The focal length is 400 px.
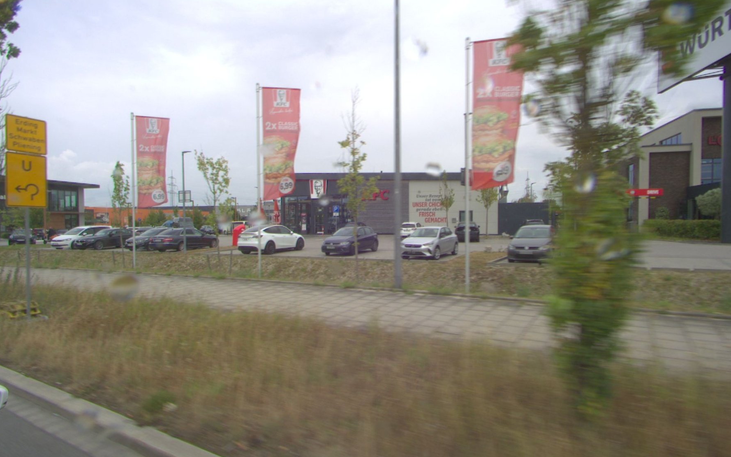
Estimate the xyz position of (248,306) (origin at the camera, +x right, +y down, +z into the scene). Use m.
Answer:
(-2.12, 1.36, 7.30)

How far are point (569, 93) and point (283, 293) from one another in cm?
720

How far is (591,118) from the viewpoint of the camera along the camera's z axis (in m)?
2.73

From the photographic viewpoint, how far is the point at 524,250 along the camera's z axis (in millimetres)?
15159

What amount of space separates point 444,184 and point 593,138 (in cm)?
3816

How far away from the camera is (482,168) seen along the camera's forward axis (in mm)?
11299

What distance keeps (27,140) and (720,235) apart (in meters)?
32.7

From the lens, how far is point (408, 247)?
1813 centimetres

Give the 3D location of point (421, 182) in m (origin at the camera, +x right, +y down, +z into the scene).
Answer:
(5.62, -4.40, 40.61)

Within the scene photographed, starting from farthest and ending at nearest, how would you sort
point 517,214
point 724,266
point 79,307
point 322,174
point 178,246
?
point 322,174 > point 517,214 > point 178,246 > point 724,266 > point 79,307

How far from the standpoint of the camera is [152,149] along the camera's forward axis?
18.5m

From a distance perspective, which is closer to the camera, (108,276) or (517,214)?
(108,276)

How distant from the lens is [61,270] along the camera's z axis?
14001 millimetres

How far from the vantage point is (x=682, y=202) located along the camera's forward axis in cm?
3678

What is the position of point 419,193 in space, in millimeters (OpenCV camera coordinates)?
(5371, -3395, 40636)

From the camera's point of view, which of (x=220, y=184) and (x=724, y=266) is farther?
(x=220, y=184)

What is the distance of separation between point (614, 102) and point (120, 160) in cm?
2285

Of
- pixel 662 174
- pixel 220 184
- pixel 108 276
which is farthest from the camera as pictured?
pixel 662 174

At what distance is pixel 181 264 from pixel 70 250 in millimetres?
11619

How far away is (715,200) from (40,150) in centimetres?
3307

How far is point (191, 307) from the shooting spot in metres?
6.56

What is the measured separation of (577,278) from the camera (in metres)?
2.72

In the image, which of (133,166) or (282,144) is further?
(133,166)
